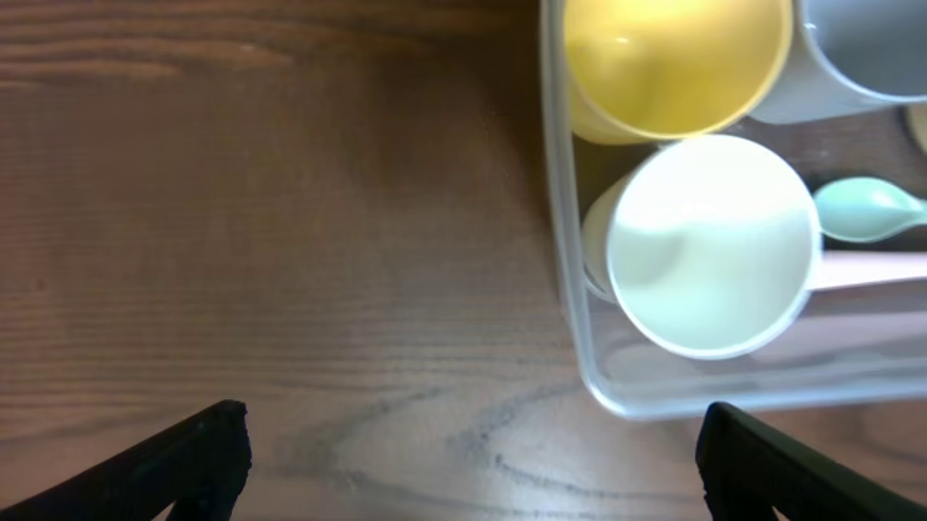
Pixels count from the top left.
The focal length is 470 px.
To reach the yellow cup at (677, 60), the hand has to go right.
From the look of it, the yellow cup at (677, 60) is 20.7 cm from the camera.
Horizontally, the spoon at (866, 210) is offset from the gripper to the right.
The along-axis distance from the fingertips to the spoon at (866, 210) works out to 16.0 cm.
In the eye-in-hand camera, the up/down gap between the gripper's aim and the yellow cup at (677, 60) is 6.3 cm up.
